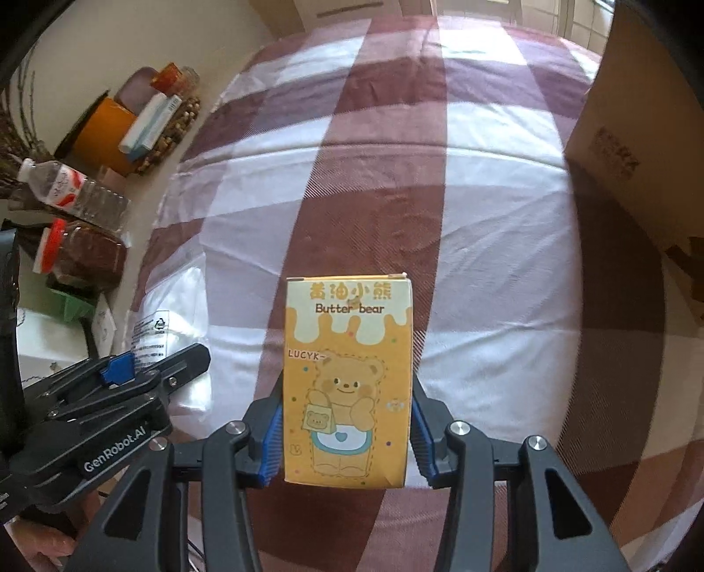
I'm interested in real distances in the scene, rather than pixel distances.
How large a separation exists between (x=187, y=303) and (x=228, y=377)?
0.233 ft

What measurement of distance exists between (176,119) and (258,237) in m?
0.333

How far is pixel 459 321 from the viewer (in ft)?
0.502

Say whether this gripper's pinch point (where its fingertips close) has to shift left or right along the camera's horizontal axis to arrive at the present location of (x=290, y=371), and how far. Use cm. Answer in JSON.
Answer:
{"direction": "left", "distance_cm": 2.1}

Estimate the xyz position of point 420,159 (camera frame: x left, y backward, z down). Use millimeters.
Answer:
(-57, -180, -111)

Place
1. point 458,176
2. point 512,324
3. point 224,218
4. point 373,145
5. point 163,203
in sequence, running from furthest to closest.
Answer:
point 163,203 → point 224,218 → point 373,145 → point 458,176 → point 512,324

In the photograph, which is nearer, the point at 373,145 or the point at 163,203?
the point at 373,145

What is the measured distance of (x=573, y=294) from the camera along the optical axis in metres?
0.132

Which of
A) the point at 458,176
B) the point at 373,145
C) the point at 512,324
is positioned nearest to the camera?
the point at 512,324

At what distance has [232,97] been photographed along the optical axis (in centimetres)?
28.4

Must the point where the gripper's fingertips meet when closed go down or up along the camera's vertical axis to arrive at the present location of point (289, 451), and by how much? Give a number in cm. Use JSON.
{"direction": "down", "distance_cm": 1.9}

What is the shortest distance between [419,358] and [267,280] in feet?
0.398

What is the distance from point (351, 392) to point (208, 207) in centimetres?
24.0

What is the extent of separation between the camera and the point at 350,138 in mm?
202

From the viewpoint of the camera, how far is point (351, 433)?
8.7cm

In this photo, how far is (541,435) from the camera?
0.122 meters

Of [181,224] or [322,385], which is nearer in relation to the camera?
[322,385]

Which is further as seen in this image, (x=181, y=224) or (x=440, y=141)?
(x=181, y=224)

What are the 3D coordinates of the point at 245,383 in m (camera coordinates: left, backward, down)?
(0.075, -0.186, 0.059)

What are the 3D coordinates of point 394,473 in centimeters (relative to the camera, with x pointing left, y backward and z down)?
(-1.7, -8.3, 6.1)

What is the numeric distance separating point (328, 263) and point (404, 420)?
124 mm

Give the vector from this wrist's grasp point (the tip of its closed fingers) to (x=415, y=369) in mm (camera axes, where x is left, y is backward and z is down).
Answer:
(-40, -26, 3)

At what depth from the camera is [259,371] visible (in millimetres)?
185

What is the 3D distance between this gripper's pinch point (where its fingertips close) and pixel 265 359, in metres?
0.081

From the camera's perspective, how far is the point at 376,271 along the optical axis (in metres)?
0.174

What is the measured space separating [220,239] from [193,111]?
0.294 meters

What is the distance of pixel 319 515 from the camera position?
0.496 ft
